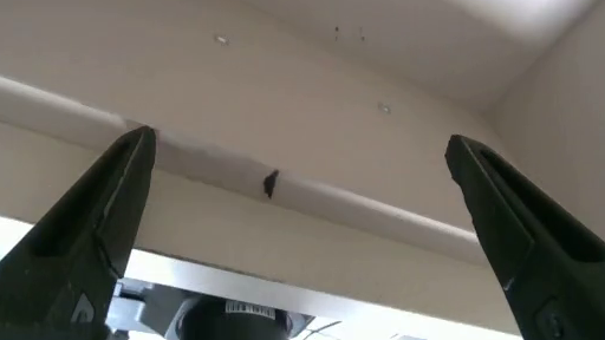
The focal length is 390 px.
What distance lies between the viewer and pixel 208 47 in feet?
0.566

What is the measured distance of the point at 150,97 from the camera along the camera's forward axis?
133 millimetres

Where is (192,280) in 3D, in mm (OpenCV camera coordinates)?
(-35, 35, 121)

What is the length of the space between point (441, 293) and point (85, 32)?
0.171 meters

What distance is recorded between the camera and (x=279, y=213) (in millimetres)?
146

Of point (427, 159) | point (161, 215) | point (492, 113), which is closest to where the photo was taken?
point (161, 215)

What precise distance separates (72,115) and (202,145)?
0.042 m

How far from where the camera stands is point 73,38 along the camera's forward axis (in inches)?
5.26

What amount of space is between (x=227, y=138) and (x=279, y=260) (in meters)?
0.046

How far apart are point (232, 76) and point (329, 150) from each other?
0.053 m

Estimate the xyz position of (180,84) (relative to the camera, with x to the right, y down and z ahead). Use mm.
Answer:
(-48, -33, 145)

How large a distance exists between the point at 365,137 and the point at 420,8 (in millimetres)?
112

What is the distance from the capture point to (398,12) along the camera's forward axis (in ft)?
0.793

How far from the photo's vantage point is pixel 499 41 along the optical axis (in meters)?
0.259

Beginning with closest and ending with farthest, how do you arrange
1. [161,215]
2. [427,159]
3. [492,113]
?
[161,215], [427,159], [492,113]

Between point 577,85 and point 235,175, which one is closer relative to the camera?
point 235,175

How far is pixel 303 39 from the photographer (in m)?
0.230

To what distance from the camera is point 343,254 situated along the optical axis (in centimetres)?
14.7

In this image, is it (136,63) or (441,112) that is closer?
(136,63)

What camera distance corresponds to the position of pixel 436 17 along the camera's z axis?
0.246 metres

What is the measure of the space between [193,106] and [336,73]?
0.103 m

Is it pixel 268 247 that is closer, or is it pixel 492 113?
pixel 268 247

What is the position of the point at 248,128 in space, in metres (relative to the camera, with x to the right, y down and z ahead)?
(-0.021, -0.016, 0.147)
